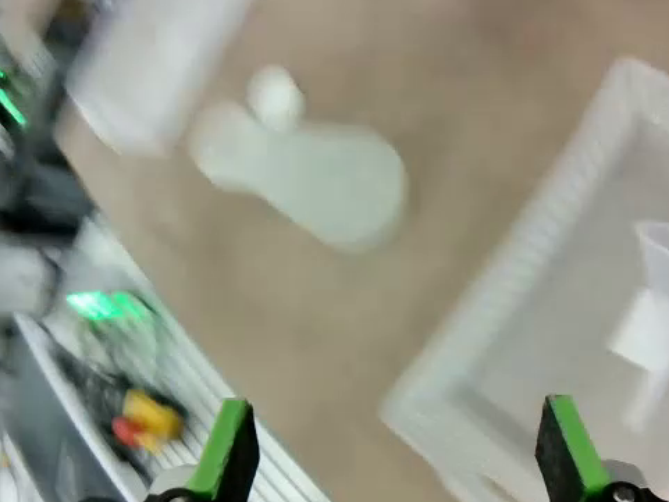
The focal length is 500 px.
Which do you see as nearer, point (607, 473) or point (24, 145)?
point (607, 473)

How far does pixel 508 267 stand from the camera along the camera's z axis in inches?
12.14

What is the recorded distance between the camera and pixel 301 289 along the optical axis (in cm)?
46.9

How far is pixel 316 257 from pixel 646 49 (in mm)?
335

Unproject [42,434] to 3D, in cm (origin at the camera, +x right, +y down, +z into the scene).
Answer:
(-65.5, 39.2, 93.7)

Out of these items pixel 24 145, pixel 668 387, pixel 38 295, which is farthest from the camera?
pixel 24 145

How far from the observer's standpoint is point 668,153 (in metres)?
0.302

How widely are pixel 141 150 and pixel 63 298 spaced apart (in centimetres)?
32.7

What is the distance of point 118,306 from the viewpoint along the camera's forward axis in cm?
84.9

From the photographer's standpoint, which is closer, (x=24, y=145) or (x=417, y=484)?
(x=417, y=484)

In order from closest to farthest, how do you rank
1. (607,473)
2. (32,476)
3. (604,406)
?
(607,473) < (604,406) < (32,476)

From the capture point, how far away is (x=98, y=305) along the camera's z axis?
832 millimetres

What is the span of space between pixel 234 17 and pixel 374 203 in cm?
32.7

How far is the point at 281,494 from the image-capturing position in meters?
0.635

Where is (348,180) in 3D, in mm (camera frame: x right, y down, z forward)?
(11, -60, 424)

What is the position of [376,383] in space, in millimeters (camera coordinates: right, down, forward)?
(34, 112, 417)

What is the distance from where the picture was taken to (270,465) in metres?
0.650

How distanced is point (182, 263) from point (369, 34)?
1.061 feet

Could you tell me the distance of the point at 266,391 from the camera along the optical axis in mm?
483

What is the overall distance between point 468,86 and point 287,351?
0.289 metres

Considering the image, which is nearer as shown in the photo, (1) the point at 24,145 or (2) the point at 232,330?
(2) the point at 232,330

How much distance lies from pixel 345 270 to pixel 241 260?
12.8cm

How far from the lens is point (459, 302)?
0.383 metres
